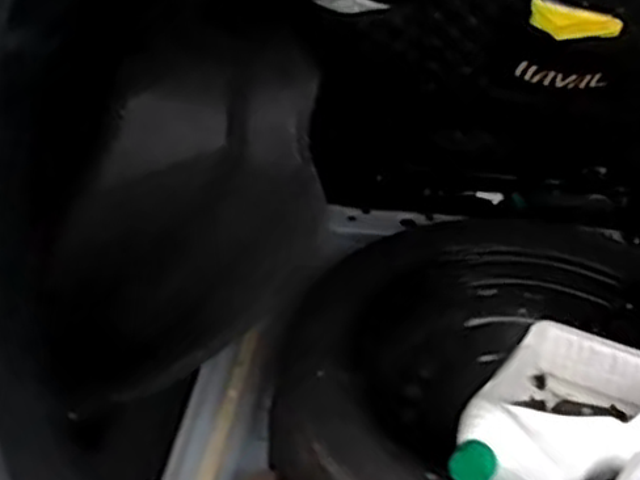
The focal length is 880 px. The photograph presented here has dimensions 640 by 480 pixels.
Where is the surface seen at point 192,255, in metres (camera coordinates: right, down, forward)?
(-0.111, 0.012, 0.842)

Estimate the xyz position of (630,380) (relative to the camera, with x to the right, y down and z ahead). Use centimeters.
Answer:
(41.1, 18.5, 112.9)

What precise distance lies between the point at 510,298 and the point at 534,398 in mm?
234

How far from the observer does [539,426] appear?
96.7 centimetres

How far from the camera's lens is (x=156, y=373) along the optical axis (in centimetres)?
85.4

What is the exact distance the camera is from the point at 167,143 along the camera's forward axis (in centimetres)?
85.5

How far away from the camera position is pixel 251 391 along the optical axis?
4.113 feet

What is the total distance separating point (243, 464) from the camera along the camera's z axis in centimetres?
114.8

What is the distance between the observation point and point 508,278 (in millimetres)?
1337

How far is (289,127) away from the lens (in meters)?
0.80

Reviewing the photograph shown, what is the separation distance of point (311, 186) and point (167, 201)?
5.05 inches

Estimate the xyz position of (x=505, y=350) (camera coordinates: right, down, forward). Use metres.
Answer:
(0.276, 0.161, 1.279)

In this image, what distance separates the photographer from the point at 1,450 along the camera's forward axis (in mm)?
748

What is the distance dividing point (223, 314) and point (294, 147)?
0.573ft

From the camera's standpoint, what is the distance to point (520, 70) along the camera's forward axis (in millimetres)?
1264
